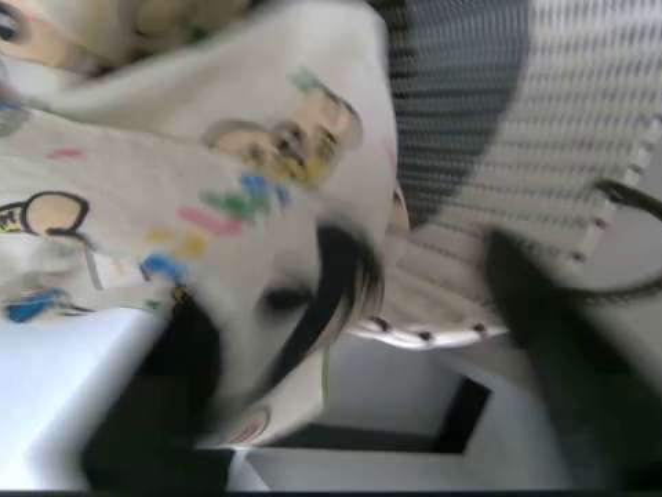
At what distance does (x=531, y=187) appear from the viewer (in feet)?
1.310

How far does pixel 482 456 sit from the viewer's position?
1.167m

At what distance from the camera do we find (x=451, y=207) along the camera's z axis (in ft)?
1.389

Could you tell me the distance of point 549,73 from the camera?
0.478m

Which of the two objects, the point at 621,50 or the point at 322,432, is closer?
the point at 621,50

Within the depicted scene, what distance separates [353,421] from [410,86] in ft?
2.367

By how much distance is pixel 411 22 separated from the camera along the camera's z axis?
56.0 cm

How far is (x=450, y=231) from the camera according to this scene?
0.393m

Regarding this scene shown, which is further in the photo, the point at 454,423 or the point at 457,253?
the point at 454,423

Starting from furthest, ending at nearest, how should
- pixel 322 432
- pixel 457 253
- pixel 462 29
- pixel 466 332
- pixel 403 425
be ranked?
pixel 403 425 > pixel 322 432 > pixel 462 29 > pixel 457 253 > pixel 466 332

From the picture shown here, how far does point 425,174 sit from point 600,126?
6.66 inches

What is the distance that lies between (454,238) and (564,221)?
8.6cm

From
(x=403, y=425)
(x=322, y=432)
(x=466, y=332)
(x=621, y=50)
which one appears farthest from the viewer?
(x=403, y=425)

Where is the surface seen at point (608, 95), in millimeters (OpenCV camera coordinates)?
(270, -148, 428)

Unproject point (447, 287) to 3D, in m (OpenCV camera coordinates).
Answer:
(0.085, 0.029, 0.323)

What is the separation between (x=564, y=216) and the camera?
355mm

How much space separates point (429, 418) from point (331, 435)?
1.226 feet

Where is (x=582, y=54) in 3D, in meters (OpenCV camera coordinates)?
(0.263, -0.203, 0.461)

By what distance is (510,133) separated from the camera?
0.465 metres

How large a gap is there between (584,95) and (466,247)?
22.5 centimetres

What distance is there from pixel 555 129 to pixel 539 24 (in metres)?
0.132

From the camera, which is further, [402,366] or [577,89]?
[402,366]

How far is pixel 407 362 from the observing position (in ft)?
3.471
